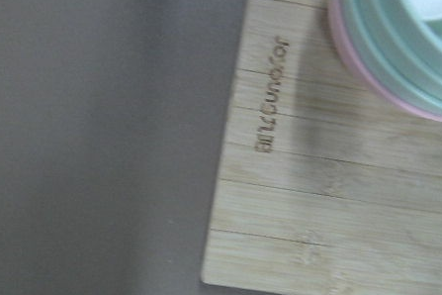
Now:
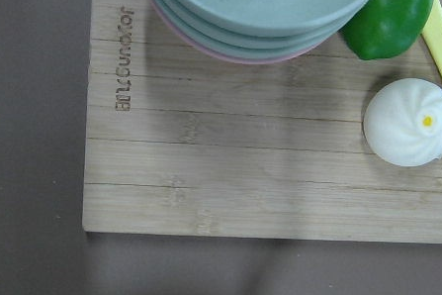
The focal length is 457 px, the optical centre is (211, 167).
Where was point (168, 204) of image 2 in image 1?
[301, 262]
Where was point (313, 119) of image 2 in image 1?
out of view
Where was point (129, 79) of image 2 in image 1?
[274, 118]
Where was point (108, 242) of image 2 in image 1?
[223, 294]
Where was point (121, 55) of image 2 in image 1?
[268, 91]
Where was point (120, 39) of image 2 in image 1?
[270, 72]
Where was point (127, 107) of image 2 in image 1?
[267, 148]
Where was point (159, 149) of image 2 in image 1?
[298, 200]
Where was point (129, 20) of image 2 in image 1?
[282, 52]
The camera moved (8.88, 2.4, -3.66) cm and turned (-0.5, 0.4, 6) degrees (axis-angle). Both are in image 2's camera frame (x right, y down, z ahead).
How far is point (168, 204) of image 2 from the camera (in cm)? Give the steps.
Match in image 1: (301, 262)
Lens distortion: small
Without the rotation = (301, 262) rotated by (0.5, -0.4, -6) degrees = (307, 248)
Shift in x = 307 − 168 = 139 px
Pixels from centre = 307 − 211 = 96 px
Depth = (focal length × move right − pixels from centre × move ahead) / shift = (457 × 8.88 − 96 × (-3.66)) / 139 = (4058.16 − (-351.36)) / 139 = 4409.52 / 139 = 31.7 cm
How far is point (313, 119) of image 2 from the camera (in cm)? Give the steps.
Match in image 1: out of view, so can't triangulate
Estimated depth ≈ 32.4 cm
